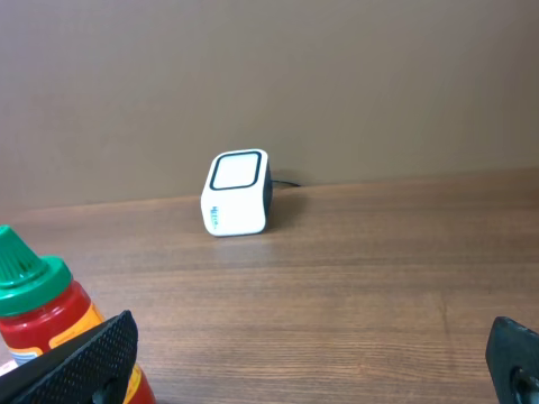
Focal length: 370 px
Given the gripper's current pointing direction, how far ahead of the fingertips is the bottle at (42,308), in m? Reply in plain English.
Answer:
Counting only the direction the gripper points, the bottle at (42,308) is ahead of the jaw tips by 0.078 m.
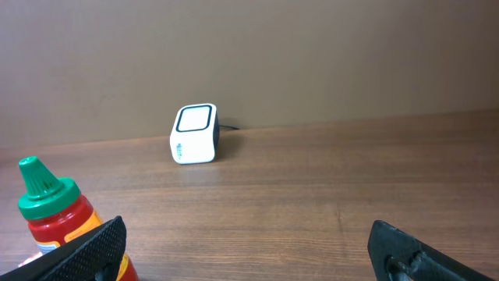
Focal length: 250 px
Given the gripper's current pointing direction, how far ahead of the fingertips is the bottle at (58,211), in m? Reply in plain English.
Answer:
Counting only the direction the gripper points, the bottle at (58,211) is ahead of the jaw tips by 0.078 m.
